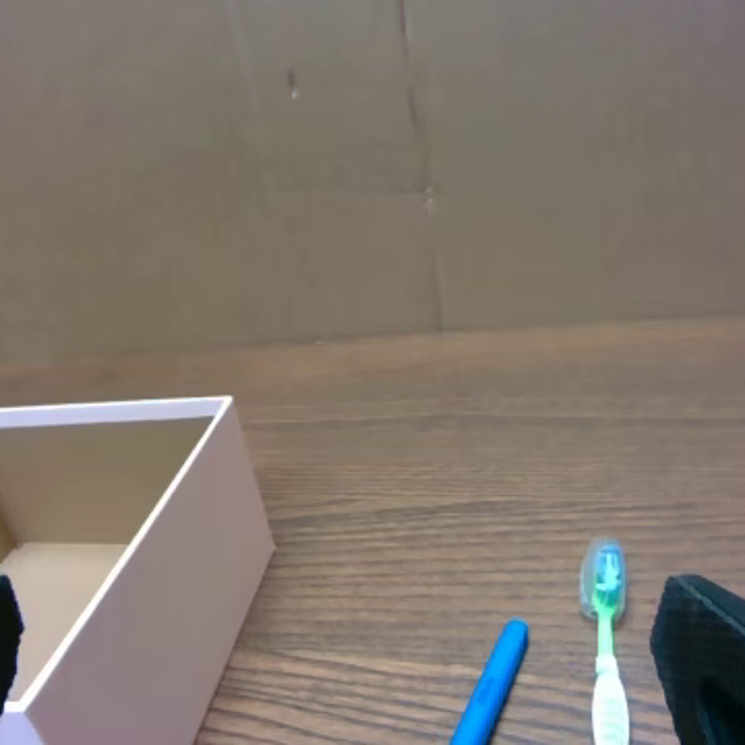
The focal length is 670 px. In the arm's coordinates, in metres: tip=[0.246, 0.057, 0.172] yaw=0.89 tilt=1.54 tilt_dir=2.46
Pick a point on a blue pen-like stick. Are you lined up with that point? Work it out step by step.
Blue pen-like stick: at (487, 702)
Spot straight below the gripper: below the picture
Gap right in the picture ~ 0.035 m
Gap up in the picture ~ 0.113 m
Picture right, in the arm's axes = (cos(yaw), sin(yaw)) = (cos(0.89), sin(0.89)) = (0.629, 0.777)
Picture up, in the arm's axes = (-sin(yaw), cos(yaw)) = (-0.777, 0.629)
Move = gap right * picture right + gap up * picture up = 0.035 * (0.629, 0.777) + 0.113 * (-0.777, 0.629) = (-0.066, 0.098) m
Goal = tip + move = (0.246, 0.057) + (-0.066, 0.098) = (0.180, 0.155) m
Distance to move = sqrt((-0.066)**2 + 0.098**2) = 0.118 m
Lined up (within 0.02 m)? 0.118 >= 0.02, so no
